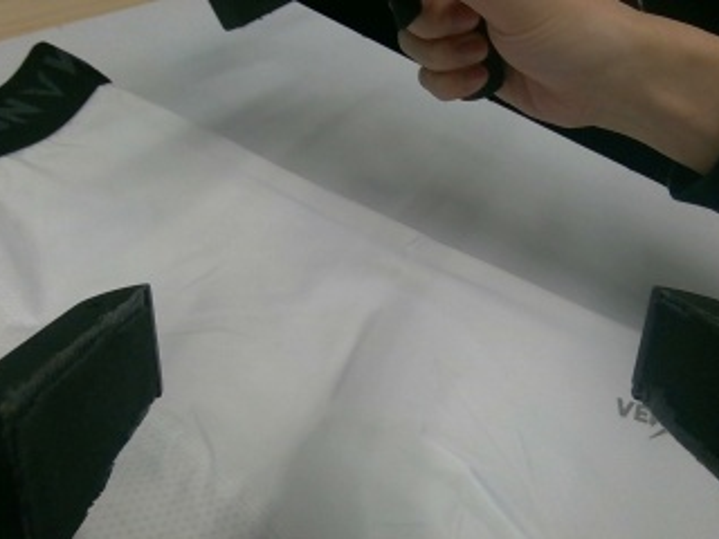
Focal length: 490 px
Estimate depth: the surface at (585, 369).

It's roughly 23.4cm from the lens.

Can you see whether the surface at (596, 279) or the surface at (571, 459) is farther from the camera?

the surface at (596, 279)

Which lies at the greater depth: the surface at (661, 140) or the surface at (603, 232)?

The surface at (603, 232) is more distant.

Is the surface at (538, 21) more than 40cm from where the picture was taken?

Nope

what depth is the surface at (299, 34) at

About 39.2cm from the camera.

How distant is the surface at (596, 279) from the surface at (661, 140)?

About 8.6cm.

